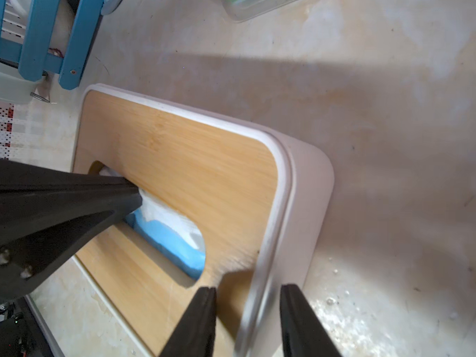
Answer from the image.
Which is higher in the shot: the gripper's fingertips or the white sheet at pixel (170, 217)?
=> the white sheet at pixel (170, 217)
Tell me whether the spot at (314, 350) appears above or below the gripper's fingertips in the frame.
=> below
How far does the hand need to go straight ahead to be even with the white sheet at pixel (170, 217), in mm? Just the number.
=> 39
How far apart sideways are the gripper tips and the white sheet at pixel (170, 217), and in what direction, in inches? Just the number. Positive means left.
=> 1.6
